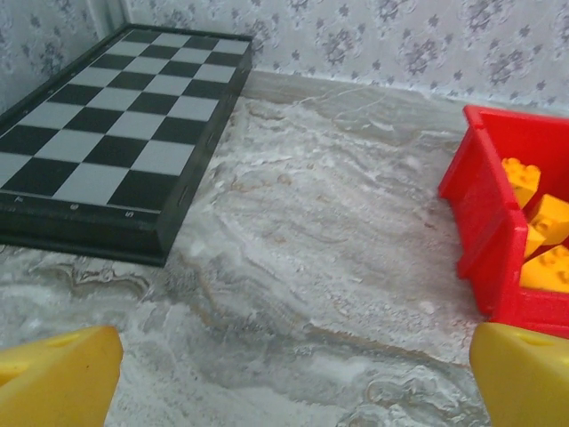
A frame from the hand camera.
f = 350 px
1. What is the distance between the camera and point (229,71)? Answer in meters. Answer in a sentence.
Point (229,71) appears at a camera distance of 0.399 m.
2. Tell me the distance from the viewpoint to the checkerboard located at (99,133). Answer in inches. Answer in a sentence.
The distance between the lens and the checkerboard located at (99,133) is 11.8 in.
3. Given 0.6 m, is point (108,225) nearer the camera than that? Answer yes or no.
Yes
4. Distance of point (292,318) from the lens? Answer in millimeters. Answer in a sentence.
The estimated depth of point (292,318) from the camera is 237 mm.
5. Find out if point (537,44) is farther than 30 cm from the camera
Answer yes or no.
Yes
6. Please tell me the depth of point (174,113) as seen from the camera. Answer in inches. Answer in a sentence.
The z-distance from the camera to point (174,113) is 13.0 in.
